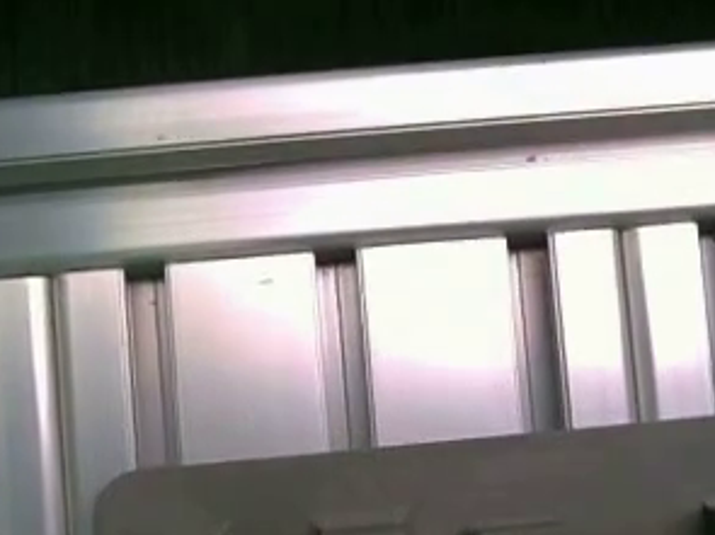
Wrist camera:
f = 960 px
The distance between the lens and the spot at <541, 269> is 20.2 cm.
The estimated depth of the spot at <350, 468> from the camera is 18.5 cm.
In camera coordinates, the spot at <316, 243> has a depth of 19.8 cm.
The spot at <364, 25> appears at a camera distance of 103.1 cm.
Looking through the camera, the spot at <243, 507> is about 18.3 cm away.
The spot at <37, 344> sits 19.3 cm from the camera.
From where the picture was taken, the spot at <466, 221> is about 20.0 cm away.
